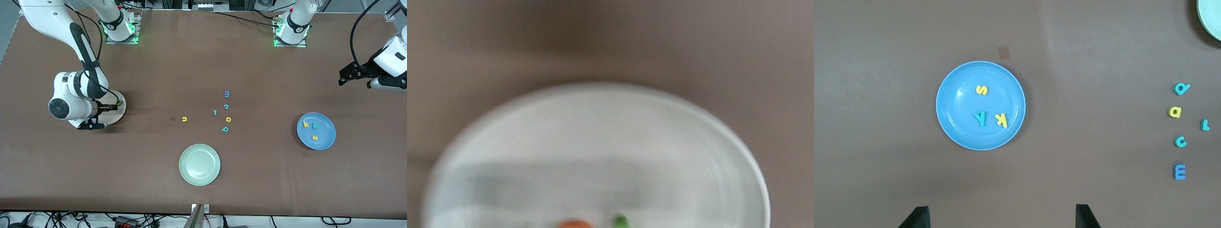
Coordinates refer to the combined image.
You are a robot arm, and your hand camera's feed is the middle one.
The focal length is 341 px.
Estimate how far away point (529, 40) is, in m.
0.170
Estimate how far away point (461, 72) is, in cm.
17.7
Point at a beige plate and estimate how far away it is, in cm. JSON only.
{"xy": [599, 204], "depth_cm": 21.2}
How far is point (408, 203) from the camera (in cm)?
21.7
